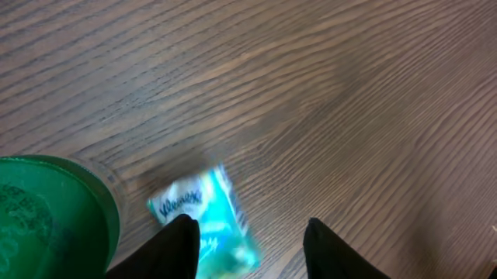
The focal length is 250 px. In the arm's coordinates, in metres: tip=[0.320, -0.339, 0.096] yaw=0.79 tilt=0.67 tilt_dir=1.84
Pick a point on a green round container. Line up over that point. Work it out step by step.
Green round container: at (46, 221)
Going straight down, the gripper lands at: (201, 200)
Error right in the image ≈ -0.068 m
Error up in the image ≈ 0.005 m (measured parallel to the ground, though from here the point appears below the landing spot)
Image right, in the arm's axes = (cos(yaw), sin(yaw)) = (cos(0.79), sin(0.79)) = (0.704, 0.710)
Image up, in the arm's axes = (-sin(yaw), cos(yaw)) = (-0.710, 0.704)
Move = error right · image right + error up · image up = -0.068 · (0.704, 0.710) + 0.005 · (-0.710, 0.704) = (-0.051, -0.045) m
Target = tip + move = (0.320, -0.339) + (-0.051, -0.045) = (0.269, -0.384) m
Distance to move = √((-0.051)² + (-0.045)²) = 0.068 m
Lined up before the move (within 0.02 m)? 0.068 ≥ 0.02, so no
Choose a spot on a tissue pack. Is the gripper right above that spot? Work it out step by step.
Tissue pack: at (206, 225)
Going straight down, the gripper lands at: (201, 200)
Error right in the image ≈ 0.003 m
Error up in the image ≈ -0.018 m
Image right, in the arm's axes = (cos(yaw), sin(yaw)) = (cos(0.79), sin(0.79)) = (0.704, 0.710)
Image up, in the arm's axes = (-sin(yaw), cos(yaw)) = (-0.710, 0.704)
Move = error right · image right + error up · image up = 0.003 · (0.704, 0.710) + (-0.018) · (-0.710, 0.704) = (0.015, -0.011) m
Target = tip + move = (0.320, -0.339) + (0.015, -0.011) = (0.335, -0.350) m
Distance to move = √(0.015² + (-0.011)²) = 0.019 m
Lined up (within 0.02 m)? 0.019 < 0.02, so yes
